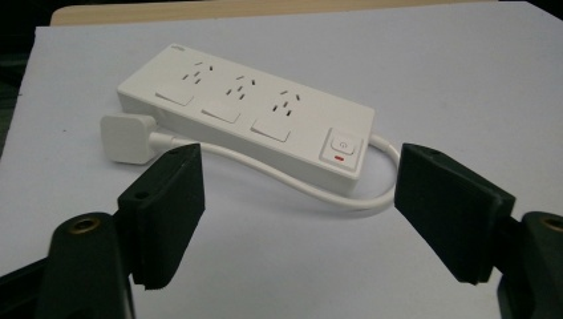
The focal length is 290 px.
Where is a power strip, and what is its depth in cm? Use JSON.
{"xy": [244, 110], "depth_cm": 24.4}
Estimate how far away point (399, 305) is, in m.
0.185
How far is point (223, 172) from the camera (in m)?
0.233
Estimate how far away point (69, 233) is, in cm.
6.5
